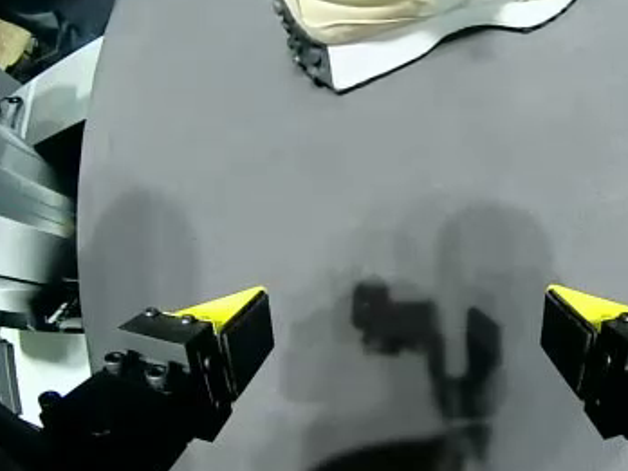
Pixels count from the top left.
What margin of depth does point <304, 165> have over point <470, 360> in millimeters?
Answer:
49
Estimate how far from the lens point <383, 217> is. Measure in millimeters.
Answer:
237
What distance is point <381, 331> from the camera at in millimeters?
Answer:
228
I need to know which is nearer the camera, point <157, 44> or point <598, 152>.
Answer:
point <598, 152>
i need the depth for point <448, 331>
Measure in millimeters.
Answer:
216
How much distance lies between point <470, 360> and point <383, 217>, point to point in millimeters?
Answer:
105
